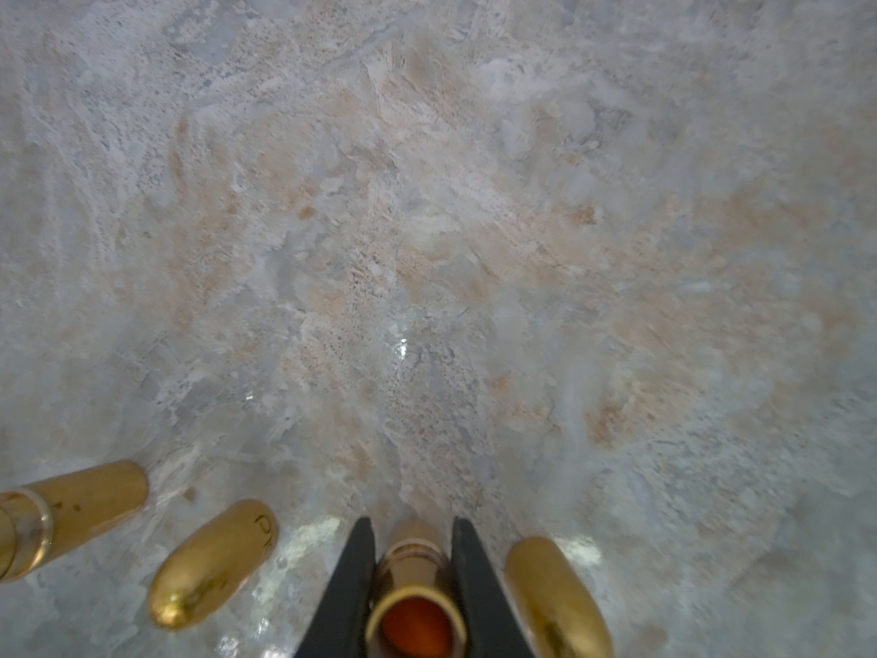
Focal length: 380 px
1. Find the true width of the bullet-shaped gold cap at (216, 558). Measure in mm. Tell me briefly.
Around 18 millimeters across.
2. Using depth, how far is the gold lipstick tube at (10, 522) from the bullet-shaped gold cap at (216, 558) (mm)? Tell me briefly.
roughly 44 millimeters
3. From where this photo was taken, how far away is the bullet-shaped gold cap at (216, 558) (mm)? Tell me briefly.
Roughly 96 millimeters.
